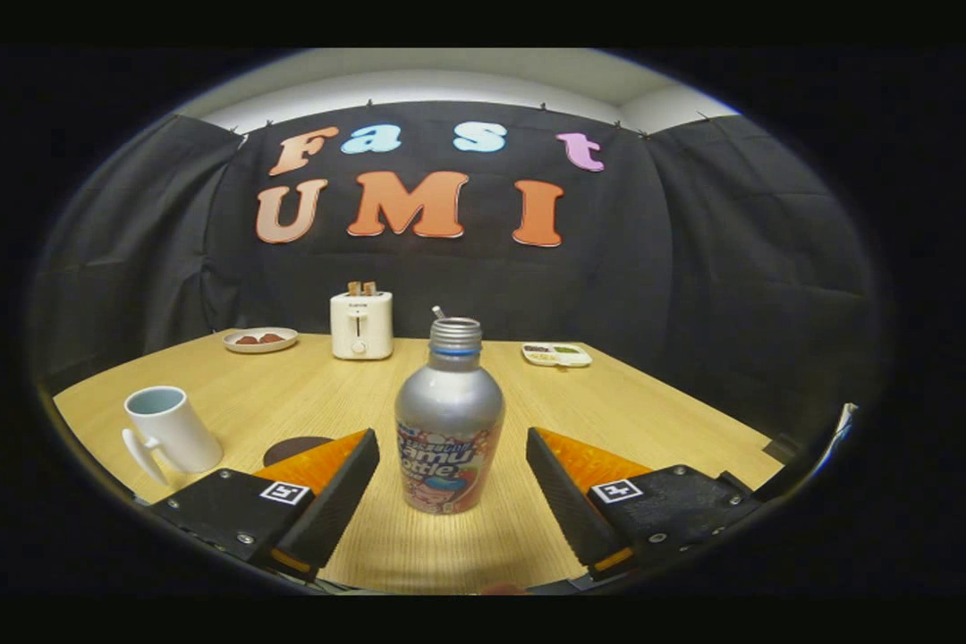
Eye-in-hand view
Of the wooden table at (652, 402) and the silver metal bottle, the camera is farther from the wooden table.
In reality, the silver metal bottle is 7.0 cm wide.
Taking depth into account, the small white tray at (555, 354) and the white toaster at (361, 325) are 47.2 cm apart.
